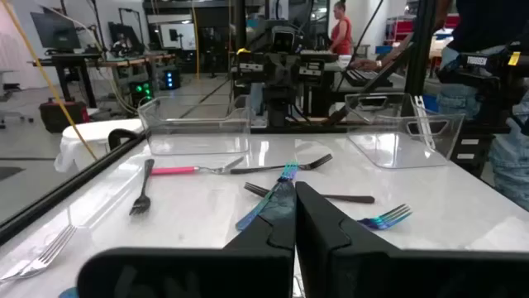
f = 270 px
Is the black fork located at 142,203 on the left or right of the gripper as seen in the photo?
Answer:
Left
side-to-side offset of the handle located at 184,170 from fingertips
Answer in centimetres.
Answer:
16.9 cm to the left
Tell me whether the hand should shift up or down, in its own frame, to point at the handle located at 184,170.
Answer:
Down
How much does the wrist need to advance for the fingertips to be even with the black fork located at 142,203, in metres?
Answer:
Around 0.263 m
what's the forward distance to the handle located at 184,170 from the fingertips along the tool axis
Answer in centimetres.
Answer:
Around 37.5 cm
